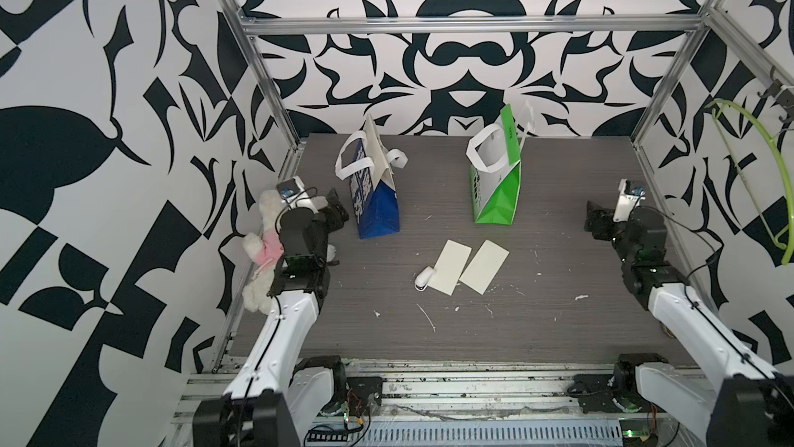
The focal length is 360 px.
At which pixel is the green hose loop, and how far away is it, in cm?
(777, 241), 71.0 cm
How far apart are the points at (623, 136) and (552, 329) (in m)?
0.751
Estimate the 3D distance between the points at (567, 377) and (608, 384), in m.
0.081
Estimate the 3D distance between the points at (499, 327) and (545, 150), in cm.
61.4
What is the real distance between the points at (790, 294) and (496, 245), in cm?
60.7
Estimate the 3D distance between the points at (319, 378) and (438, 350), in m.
0.287
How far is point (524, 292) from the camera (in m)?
0.894
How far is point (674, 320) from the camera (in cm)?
54.8
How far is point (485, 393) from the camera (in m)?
0.766
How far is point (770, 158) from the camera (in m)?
0.710
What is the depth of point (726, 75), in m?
0.886
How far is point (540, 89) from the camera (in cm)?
112.9
